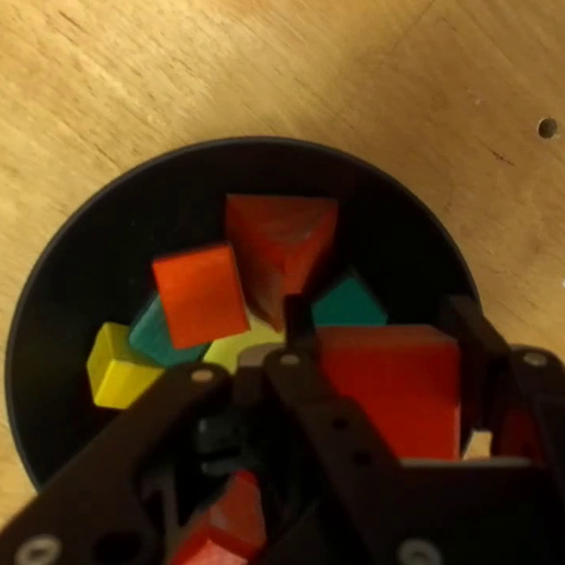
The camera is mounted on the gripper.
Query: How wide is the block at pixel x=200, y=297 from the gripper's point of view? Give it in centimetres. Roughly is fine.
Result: 3 centimetres.
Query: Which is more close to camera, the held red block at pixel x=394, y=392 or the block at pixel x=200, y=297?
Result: The held red block.
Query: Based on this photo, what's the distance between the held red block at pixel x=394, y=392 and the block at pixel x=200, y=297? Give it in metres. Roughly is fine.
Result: 0.08 metres.
